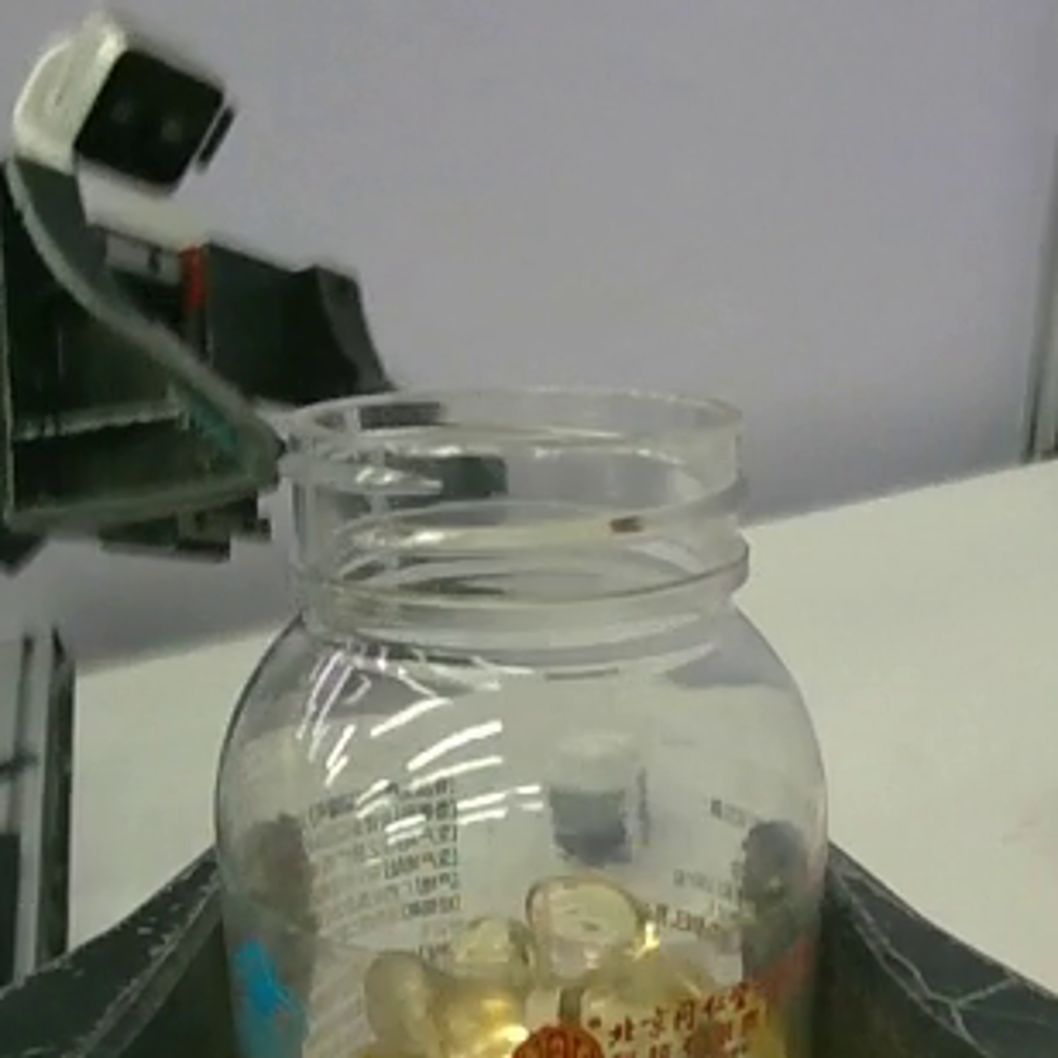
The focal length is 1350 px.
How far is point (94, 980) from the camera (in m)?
0.096
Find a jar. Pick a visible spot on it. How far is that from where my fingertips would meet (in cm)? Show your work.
Where the fingertips would meet: pixel (533, 840), depth ≈ 14.9 cm
Jar: pixel (523, 795), depth ≈ 8.9 cm
Forward = object depth − fingertip depth = 8.9 − 14.9 = -6.0 cm
Right of the fingertips ≈ 0.0 cm
Down from the fingertips ≈ -1.0 cm
Total distance = √(forward² + right² + down²) = √((-6.0)² + 0.0² + (-1.0)²) = 6.1 cm
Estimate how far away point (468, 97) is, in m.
0.772
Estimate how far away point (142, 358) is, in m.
0.334
